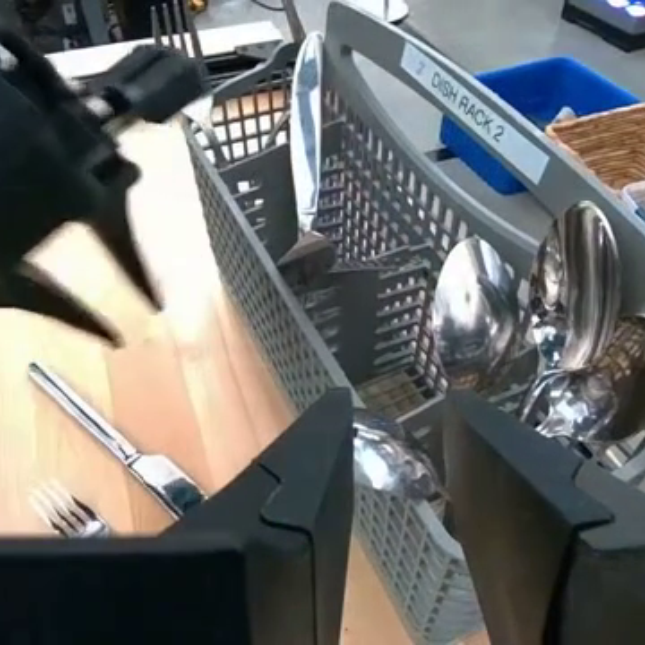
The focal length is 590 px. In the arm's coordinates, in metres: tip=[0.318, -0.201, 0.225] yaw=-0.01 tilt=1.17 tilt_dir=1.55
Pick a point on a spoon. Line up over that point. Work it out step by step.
Spoon: at (473, 321)
Spot straight below the gripper: below the picture
Gap right in the picture ≈ 0.037 m
Gap up in the picture ≈ 0.085 m
Picture right, in the arm's axes = (cos(yaw), sin(yaw)) = (cos(-0.01), sin(-0.01)) = (1.000, -0.010)
Picture up, in the arm's axes = (-sin(yaw), cos(yaw)) = (0.010, 1.000)
Move = gap right · picture right + gap up · picture up = 0.037 · (1.000, -0.010) + 0.085 · (0.010, 1.000) = (0.038, 0.085) m
Goal = tip + move = (0.318, -0.201) + (0.038, 0.085) = (0.356, -0.116) m
Distance to move = √(0.038² + 0.085²) = 0.093 m
Lined up to begin with (within 0.02 m)? 0.093 ≥ 0.02, so no
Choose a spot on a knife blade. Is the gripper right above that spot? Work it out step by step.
Knife blade: at (158, 473)
Spot straight below the gripper: below the picture
Gap right in the picture ≈ -0.115 m
Gap up in the picture ≈ 0.118 m
Picture right, in the arm's axes = (cos(yaw), sin(yaw)) = (cos(-0.01), sin(-0.01)) = (1.000, -0.010)
Picture up, in the arm's axes = (-sin(yaw), cos(yaw)) = (0.010, 1.000)
Move = gap right · picture right + gap up · picture up = -0.115 · (1.000, -0.010) + 0.118 · (0.010, 1.000) = (-0.114, 0.119) m
Goal = tip + move = (0.318, -0.201) + (-0.114, 0.119) = (0.204, -0.082) m
Distance to move = √((-0.114)² + 0.119²) = 0.165 m
Lined up (within 0.02 m)? 0.165 ≥ 0.02, so no
